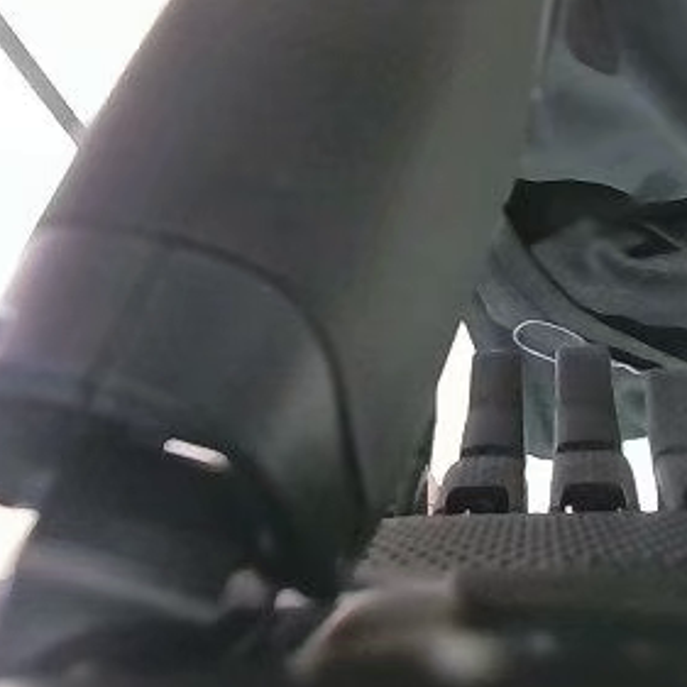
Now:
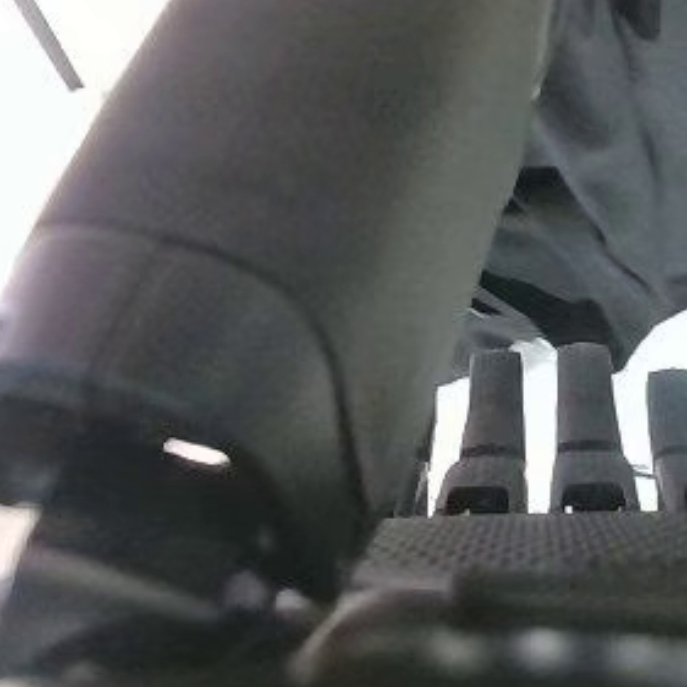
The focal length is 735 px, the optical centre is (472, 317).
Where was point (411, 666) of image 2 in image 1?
on the gripper
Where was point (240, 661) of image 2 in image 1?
on the gripper
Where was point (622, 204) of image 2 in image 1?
out of view
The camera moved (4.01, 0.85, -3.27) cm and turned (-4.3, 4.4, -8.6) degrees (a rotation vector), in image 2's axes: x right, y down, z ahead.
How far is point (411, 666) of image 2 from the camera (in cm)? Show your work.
In image 1: it moves with the camera, so can't triangulate
Depth by eye ~ 4.8 cm
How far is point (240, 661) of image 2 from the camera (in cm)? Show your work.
In image 1: it moves with the camera, so can't triangulate
Depth by eye ~ 5.1 cm
